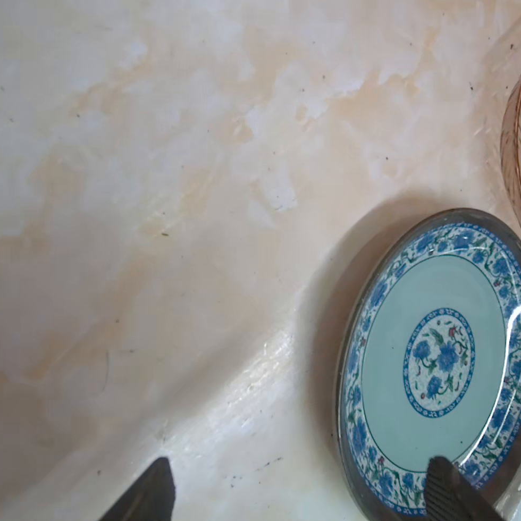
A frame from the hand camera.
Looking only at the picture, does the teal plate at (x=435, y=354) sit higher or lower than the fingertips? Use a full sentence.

The teal plate at (x=435, y=354) is higher in the picture.

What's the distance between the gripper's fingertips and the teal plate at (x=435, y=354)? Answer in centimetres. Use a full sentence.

From the end effector fingertips to the teal plate at (x=435, y=354) it is 11.8 centimeters.

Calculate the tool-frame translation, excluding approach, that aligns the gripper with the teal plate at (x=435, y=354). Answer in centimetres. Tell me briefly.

Go 7.2 centimeters right and 3.4 centimeters down.

